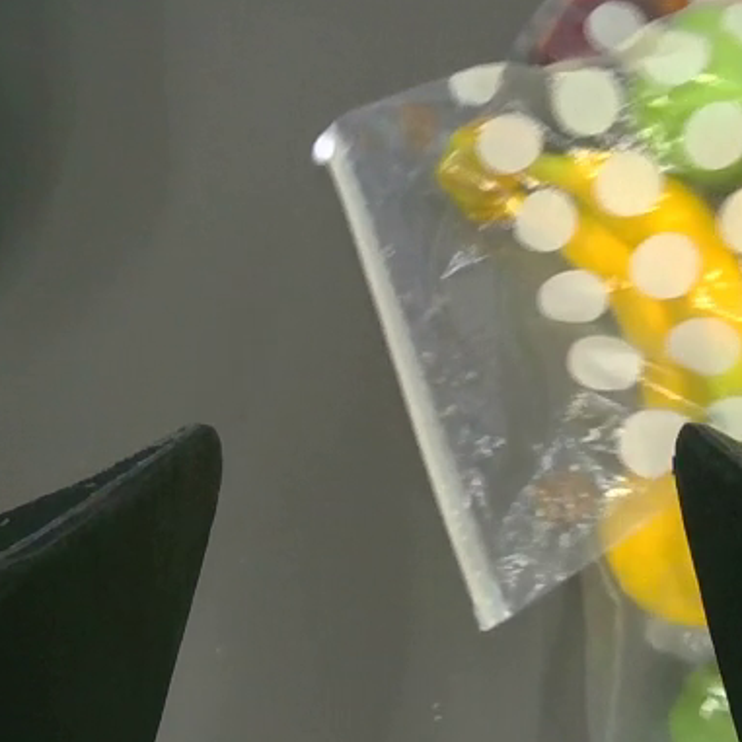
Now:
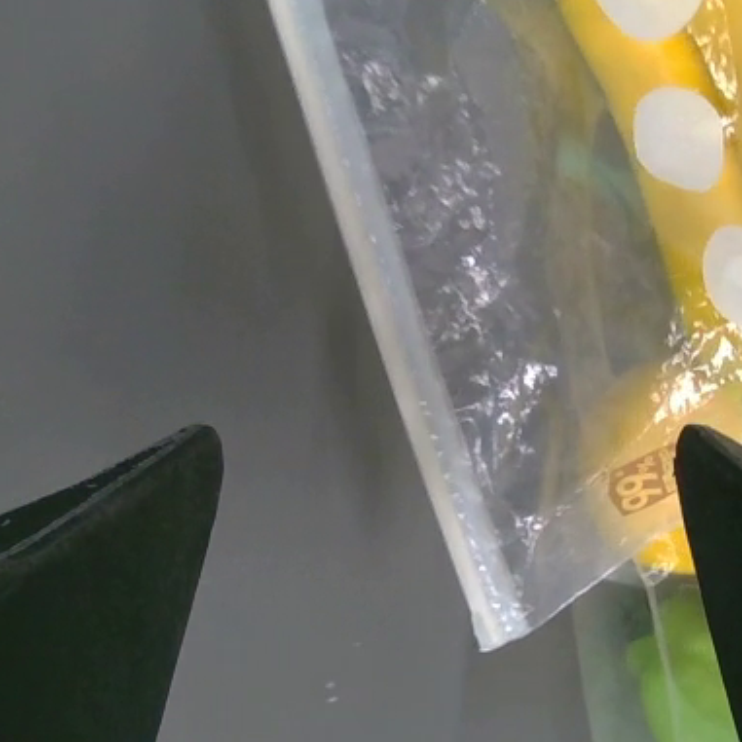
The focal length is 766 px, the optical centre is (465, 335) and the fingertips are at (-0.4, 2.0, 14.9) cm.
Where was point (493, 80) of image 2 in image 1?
[485, 296]
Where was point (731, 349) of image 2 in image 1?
[602, 406]
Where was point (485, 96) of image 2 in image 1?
[479, 303]
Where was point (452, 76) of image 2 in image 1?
[459, 296]
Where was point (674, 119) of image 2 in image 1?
[571, 286]
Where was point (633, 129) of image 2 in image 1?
[542, 296]
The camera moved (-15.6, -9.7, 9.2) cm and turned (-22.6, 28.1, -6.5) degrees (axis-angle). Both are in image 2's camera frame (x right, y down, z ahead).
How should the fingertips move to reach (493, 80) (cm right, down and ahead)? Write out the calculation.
In image 1: (485, 296)
Lens distortion: small
Corrected for the turn = (485, 296) rotated by (22.6, -28.1, 6.5) degrees = (81, -86)
Disparity in x = 81 − 493 = -412 px
Pixels from centre = 81 − 465 = -384 px
Depth = (focal length × move right − pixels from centre × move ahead) / disparity = (766 × (-15.6) − (-384) × 9.2) / (-412) = (-11949.6 − (-3532.8)) / (-412) = -8416.8 / (-412) = 20.4 cm
Right of the camera = (x − centre x) × depth / focal length = (493 − 465) × 20.4 / 766 = 0.7 cm
Down from the camera = (y − centre y) × depth / focal length = (80 − 335) × 20.4 / 766 = -6.8 cm
Offset = (right, down, depth) − fingertips = (0.7, -6.8, 20.4) − (-0.4, 2.0, 14.9) = (1.1, -8.8, 5.5) cm
Would the fingertips close on that exact spot? no
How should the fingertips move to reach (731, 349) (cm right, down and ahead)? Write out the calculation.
In image 1: (602, 406)
Lens distortion: small
Corrected for the turn = (602, 406) rotated by (22.6, -28.1, 6.5) degrees = (219, 81)
Disparity in x = 219 − 731 = -512 px
Pixels from centre = 219 − 465 = -246 px
Depth = (focal length × move right − pixels from centre × move ahead) / disparity = (766 × (-15.6) − (-246) × 9.2) / (-512) = (-11949.6 − (-2263.2)) / (-512) = -9686.4 / (-512) = 18.9 cm
Right of the camera = (x − centre x) × depth / focal length = (731 − 465) × 18.9 / 766 = 6.6 cm
Down from the camera = (y − centre y) × depth / focal length = (349 − 335) × 18.9 / 766 = 0.3 cm
Offset = (right, down, depth) − fingertips = (6.6, 0.3, 18.9) − (-0.4, 2.0, 14.9) = (7.0, -1.7, 4.0) cm
Would the fingertips close on that exact spot? no
